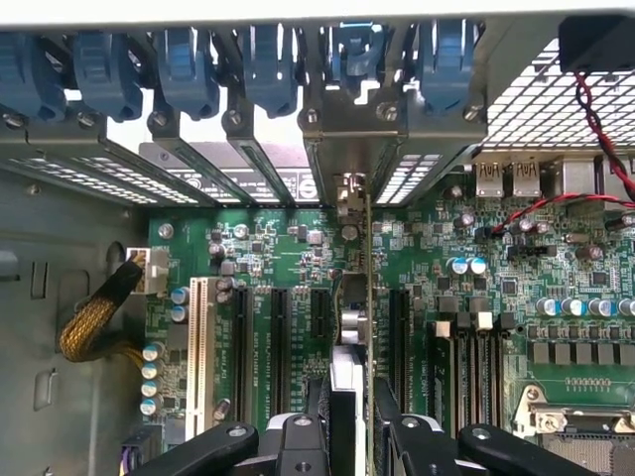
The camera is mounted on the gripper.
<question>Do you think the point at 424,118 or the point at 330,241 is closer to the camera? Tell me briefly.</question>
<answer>The point at 424,118 is closer to the camera.</answer>
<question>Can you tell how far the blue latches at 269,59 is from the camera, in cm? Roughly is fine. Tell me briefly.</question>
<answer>Approximately 9 cm.</answer>
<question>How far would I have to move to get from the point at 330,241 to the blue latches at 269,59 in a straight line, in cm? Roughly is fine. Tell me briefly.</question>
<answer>Approximately 13 cm.</answer>
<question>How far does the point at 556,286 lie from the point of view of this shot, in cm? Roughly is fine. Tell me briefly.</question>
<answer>20 cm, roughly.</answer>
